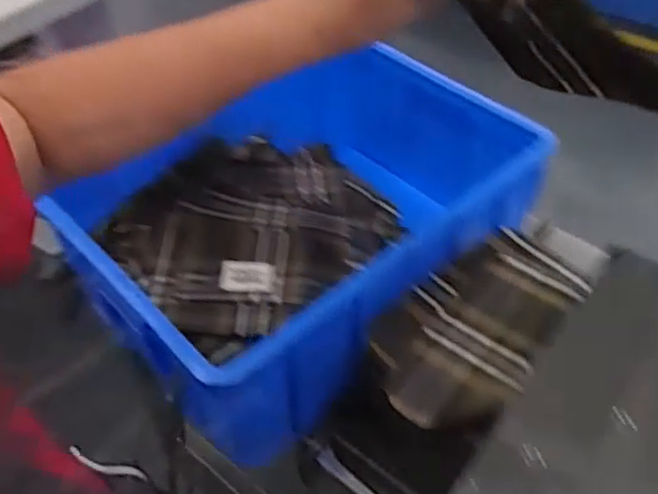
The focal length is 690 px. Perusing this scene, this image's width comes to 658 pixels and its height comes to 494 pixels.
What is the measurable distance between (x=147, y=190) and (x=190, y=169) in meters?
0.062

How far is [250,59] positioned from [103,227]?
43.8cm

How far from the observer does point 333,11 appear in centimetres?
45.4

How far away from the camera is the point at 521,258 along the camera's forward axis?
75.8cm

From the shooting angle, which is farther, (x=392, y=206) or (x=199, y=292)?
(x=392, y=206)

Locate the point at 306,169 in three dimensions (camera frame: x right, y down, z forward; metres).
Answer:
(-0.033, -0.113, 1.009)

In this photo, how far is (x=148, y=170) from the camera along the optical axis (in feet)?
2.797

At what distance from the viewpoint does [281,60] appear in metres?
0.495

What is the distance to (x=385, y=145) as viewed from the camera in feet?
3.383

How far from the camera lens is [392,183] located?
3.495ft

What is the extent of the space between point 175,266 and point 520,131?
0.470m

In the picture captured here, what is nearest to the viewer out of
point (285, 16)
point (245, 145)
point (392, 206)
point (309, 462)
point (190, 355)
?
point (285, 16)

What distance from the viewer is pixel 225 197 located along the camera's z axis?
0.933 meters

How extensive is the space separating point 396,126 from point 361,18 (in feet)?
1.827

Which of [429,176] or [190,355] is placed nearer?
[190,355]

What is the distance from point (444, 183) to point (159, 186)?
0.421 m

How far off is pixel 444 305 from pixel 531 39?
306 mm

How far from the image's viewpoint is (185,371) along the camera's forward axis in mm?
627

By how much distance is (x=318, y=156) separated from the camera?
3.411ft

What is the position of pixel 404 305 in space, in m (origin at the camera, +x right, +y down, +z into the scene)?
(0.078, 0.060, 0.709)

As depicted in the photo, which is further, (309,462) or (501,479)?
(309,462)

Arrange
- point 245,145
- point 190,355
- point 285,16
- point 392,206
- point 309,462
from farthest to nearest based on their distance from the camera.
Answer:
point 392,206 > point 245,145 > point 309,462 > point 190,355 > point 285,16

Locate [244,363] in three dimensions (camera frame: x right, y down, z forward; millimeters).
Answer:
(-74, 103, 609)
